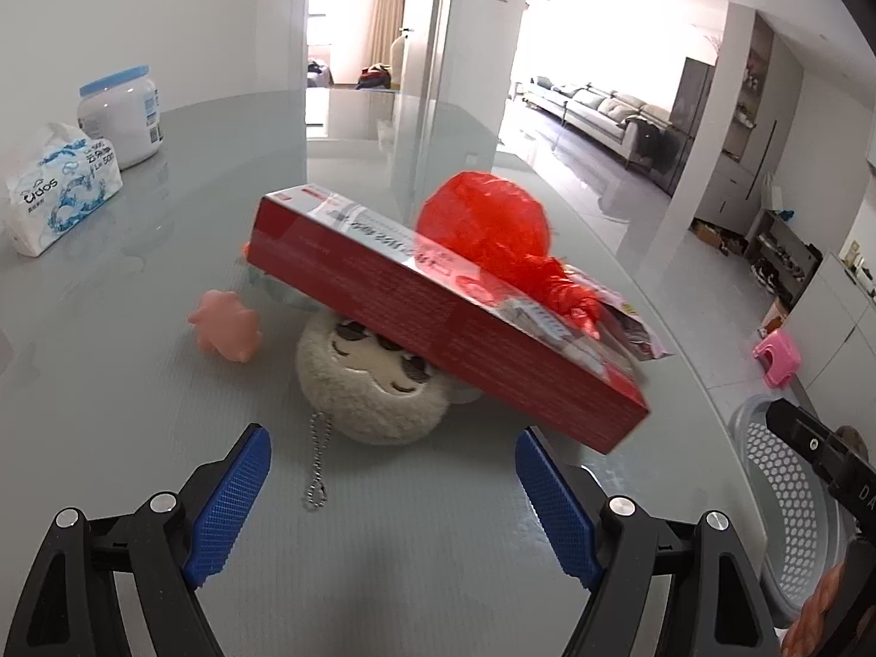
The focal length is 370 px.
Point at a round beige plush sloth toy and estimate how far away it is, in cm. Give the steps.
Pixel: (378, 391)
Edges: (297, 348), (436, 425)
Apparent span = sqrt((436 - 297)^2 + (425 - 348)^2) = 159 px
Actual span: about 7.1 cm
Distance = focal length * actual span / apparent span = 370 * 7.1 / 159 = 16.5 cm
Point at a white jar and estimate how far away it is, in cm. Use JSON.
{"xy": [120, 105], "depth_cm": 35.4}
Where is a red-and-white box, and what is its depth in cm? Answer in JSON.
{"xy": [351, 258], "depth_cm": 15.5}
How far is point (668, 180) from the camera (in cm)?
306.9
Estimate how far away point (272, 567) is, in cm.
13.2
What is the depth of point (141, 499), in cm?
14.0
